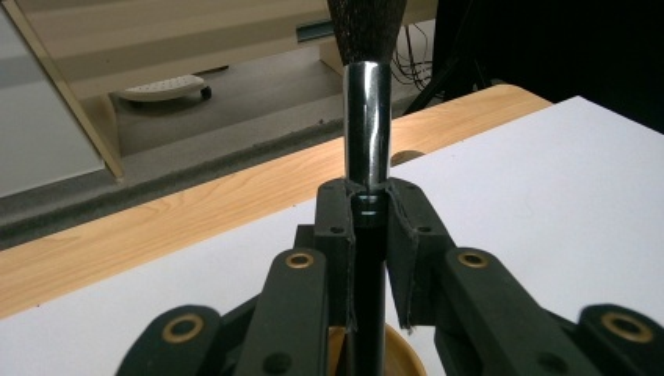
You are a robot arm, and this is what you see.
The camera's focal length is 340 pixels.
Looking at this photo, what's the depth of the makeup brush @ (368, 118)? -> 8.9 centimetres.
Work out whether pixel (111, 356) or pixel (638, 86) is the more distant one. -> Pixel (638, 86).
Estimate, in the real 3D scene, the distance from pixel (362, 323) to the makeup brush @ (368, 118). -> 5.4 centimetres.
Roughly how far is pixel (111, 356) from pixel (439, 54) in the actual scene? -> 147.9 centimetres.
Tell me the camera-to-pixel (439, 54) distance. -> 140.3 centimetres.
